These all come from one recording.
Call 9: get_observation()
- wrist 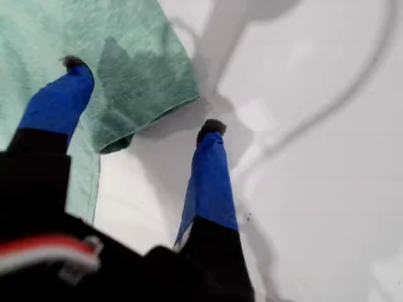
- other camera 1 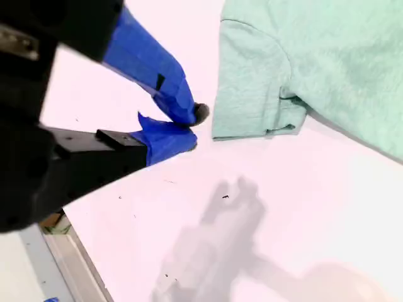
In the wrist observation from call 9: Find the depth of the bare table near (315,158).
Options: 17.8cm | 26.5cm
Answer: 17.8cm
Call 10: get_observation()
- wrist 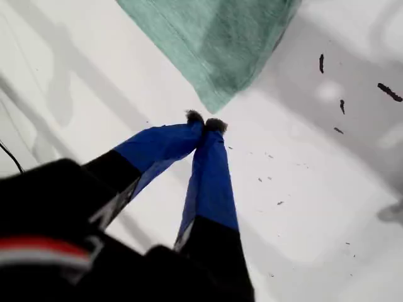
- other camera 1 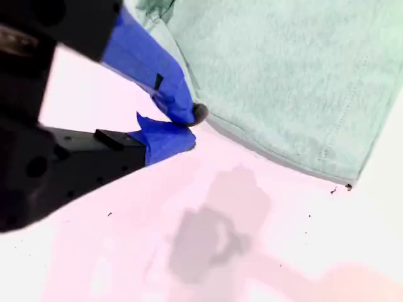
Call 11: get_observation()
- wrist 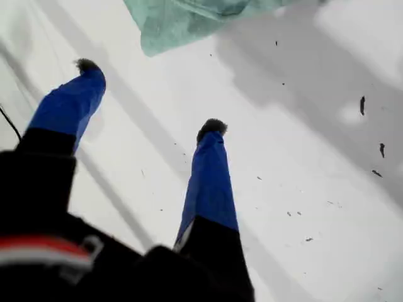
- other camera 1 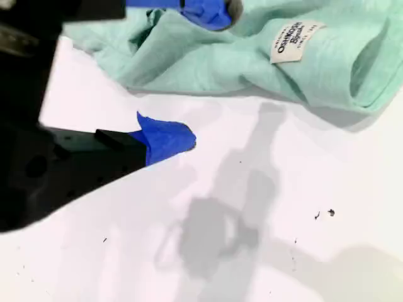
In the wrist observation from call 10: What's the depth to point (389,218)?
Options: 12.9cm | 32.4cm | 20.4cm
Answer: 20.4cm
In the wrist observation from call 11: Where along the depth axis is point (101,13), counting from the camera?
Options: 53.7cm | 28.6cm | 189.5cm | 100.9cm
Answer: 28.6cm
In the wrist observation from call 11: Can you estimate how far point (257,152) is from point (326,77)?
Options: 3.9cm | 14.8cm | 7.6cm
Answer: 7.6cm
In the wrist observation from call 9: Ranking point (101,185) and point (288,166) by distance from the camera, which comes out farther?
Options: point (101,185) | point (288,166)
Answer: point (101,185)
